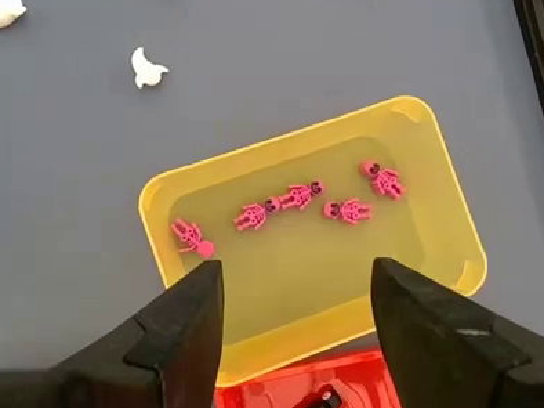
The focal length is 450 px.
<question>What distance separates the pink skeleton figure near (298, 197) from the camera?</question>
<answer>31.5cm</answer>
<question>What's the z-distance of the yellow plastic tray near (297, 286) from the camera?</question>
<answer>32.1cm</answer>
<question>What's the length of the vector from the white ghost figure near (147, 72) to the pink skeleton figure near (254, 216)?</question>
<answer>12.7cm</answer>
